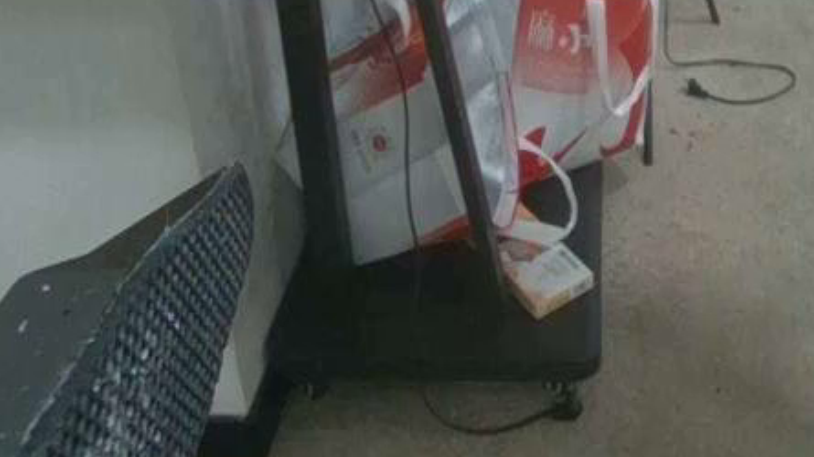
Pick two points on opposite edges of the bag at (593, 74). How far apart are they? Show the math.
Real size: about 20.3 cm
Opposite edges: (513, 74), (652, 74)
Size in pixels = 652 - 513 = 139 px
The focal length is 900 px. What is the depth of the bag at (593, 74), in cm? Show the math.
Depth = focal length * real size / size in pixels = 900 * 20.3 / 139 = 131.4 cm
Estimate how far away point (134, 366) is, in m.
0.093
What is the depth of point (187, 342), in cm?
10.4
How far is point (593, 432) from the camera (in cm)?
111.7
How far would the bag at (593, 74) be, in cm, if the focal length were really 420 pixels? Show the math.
Depth = focal length * real size / size in pixels = 420 * 20.3 / 139 = 61.3 cm
